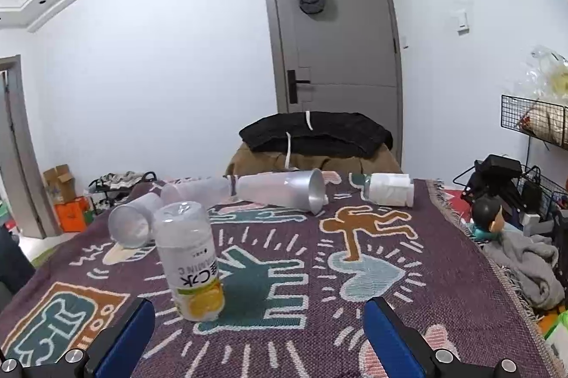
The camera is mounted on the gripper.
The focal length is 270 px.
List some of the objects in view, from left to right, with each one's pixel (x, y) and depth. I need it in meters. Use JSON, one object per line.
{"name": "cardboard box", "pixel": [59, 182], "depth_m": 2.059}
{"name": "translucent plastic cup", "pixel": [130, 224], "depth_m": 0.444}
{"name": "clear plastic bottle", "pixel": [182, 232], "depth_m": 0.250}
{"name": "translucent plastic cup", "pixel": [209, 192], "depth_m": 0.574}
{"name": "translucent plastic cup", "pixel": [305, 190], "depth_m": 0.473}
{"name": "black jacket", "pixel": [341, 135], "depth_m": 0.741}

